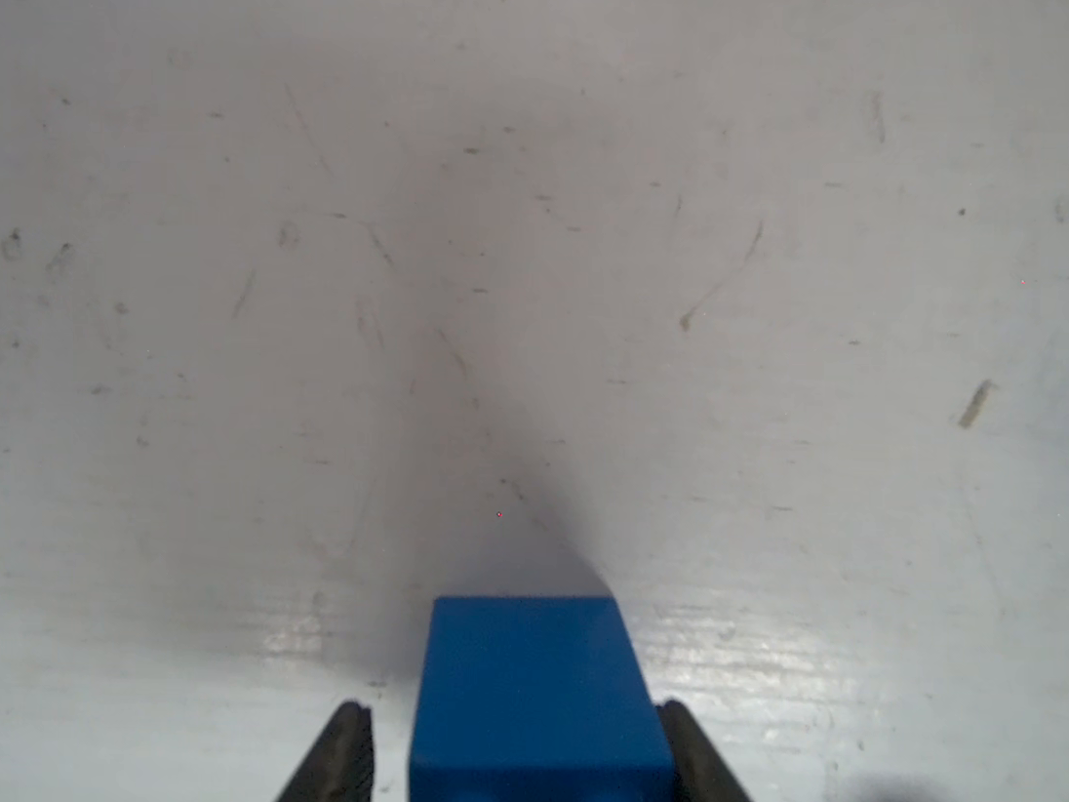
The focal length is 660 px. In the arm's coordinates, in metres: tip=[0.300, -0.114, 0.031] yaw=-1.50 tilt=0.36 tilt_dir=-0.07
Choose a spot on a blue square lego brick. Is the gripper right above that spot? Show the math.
Blue square lego brick: pixel (539, 774)
Spot straight below the gripper: (506, 732)
Gap right in the picture ≈ 0.003 m
Gap up in the picture ≈ 0.009 m (as if seen from straight overhead; perspective puts the point's pixel below the landing spot)
Picture right, in the arm's axes = (cos(yaw), sin(yaw)) = (cos(-1.50), sin(-1.50)) = (0.071, -0.997)
Picture up, in the arm's axes = (-sin(yaw), cos(yaw)) = (0.997, 0.071)
Move = gap right · picture right + gap up · picture up = 0.003 · (0.071, -0.997) + 0.009 · (0.997, 0.071) = (0.009, -0.002) m
Target = tip + move = (0.300, -0.114) + (0.009, -0.002) = (0.309, -0.116) m
Length of the move = √(0.009² + (-0.002)²) = 0.009 m
Lined up (within 0.02 m)? 0.009 < 0.02, so yes
